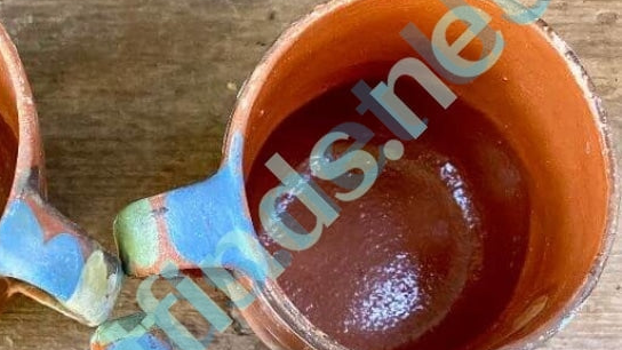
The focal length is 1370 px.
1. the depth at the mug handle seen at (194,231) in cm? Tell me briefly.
Maybe 27.1 cm.
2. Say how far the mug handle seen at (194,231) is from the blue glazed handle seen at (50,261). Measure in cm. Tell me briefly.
Close to 2.9 cm.
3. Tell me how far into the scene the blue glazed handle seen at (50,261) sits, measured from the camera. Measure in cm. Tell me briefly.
Depth: 26.9 cm.
